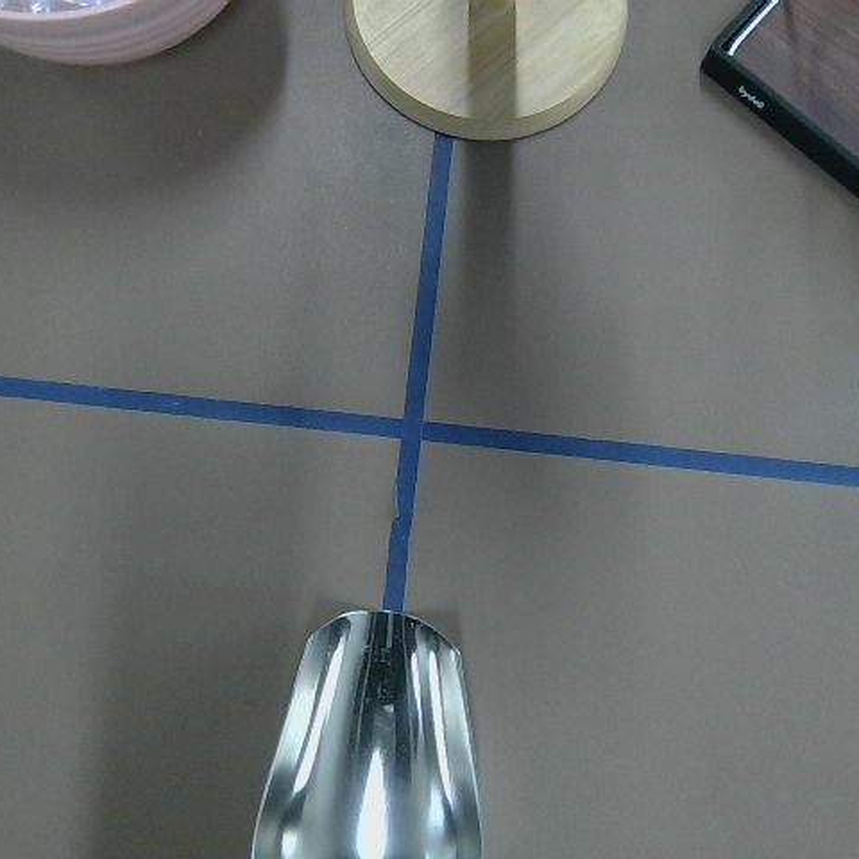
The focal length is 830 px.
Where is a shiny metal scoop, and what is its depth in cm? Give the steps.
Position in the image: (373, 779)
Edge pixels: (281, 735), (469, 735)
Size in the image = 469 - 281 = 188 px
Physical size ≈ 8.5 cm
Depth = focal length · physical size / size in the image = 830 · 8.5 / 188 = 37.5 cm
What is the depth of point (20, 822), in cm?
38.2
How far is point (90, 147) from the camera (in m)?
0.432
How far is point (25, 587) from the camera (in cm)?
39.8
